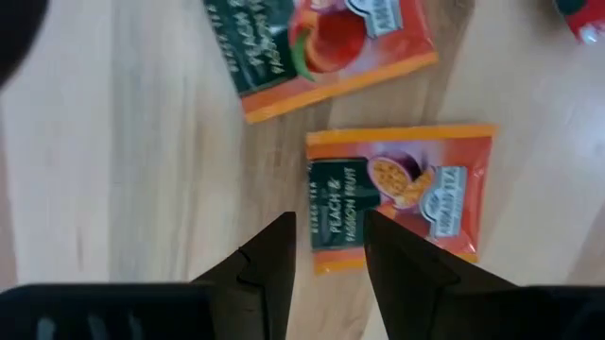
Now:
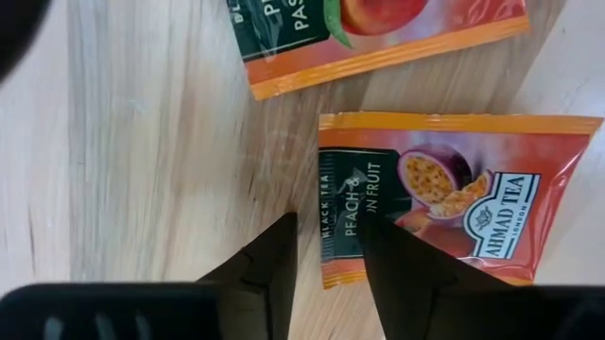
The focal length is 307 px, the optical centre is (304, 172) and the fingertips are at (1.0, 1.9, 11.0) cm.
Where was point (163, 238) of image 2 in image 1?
[184, 239]
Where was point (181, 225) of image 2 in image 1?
[199, 226]
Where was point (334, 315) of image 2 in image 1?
[325, 298]
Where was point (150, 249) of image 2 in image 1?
[174, 249]
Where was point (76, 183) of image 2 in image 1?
[114, 199]
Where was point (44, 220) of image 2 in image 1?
[93, 229]
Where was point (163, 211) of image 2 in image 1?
[183, 216]
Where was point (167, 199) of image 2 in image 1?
[187, 207]
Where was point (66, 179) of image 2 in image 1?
[107, 196]
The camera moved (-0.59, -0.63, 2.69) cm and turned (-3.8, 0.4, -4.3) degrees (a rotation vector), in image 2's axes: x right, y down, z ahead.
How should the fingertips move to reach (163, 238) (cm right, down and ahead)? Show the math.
In image 1: (184, 239)
Lens distortion: small
Without the rotation = (184, 239) rotated by (3.8, -0.4, 4.3) degrees = (179, 209)
Shift in y = 209 - 238 = -29 px
Pixels from centre = 209 - 172 = 37 px
Depth = (focal length × move down - pixels from centre × move ahead) / shift = (307 × (-0.63) - 37 × 2.69) / (-29) = (-193.41 - 99.53) / (-29) = -292.94 / (-29) = 10.1 cm
Right of the camera = (x - centre x) × depth / focal length = (163 - 304) × 10.1 / 307 = -4.6 cm
Down from the camera = (y - centre y) × depth / focal length = (238 - 172) × 10.1 / 307 = 2.2 cm
Offset = (right, down, depth) - fingertips = (-4.6, 2.2, 10.1) - (1.0, 1.9, 11.0) = (-5.6, 0.3, -0.9) cm
Between the fingers? no
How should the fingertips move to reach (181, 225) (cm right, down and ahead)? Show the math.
In image 1: (199, 226)
Lens distortion: small
Without the rotation = (199, 226) rotated by (3.8, -0.4, 4.3) degrees = (195, 197)
Shift in y = 197 - 225 = -28 px
Pixels from centre = 197 - 172 = 25 px
Depth = (focal length × move down - pixels from centre × move ahead) / shift = (307 × (-0.63) - 25 × 2.69) / (-28) = (-193.41 - 67.25) / (-28) = -260.66 / (-28) = 9.3 cm
Right of the camera = (x - centre x) × depth / focal length = (181 - 304) × 9.3 / 307 = -3.7 cm
Down from the camera = (y - centre y) × depth / focal length = (225 - 172) × 9.3 / 307 = 1.6 cm
Offset = (right, down, depth) - fingertips = (-3.7, 1.6, 9.3) - (1.0, 1.9, 11.0) = (-4.7, -0.3, -1.7) cm
Between the fingers? maybe
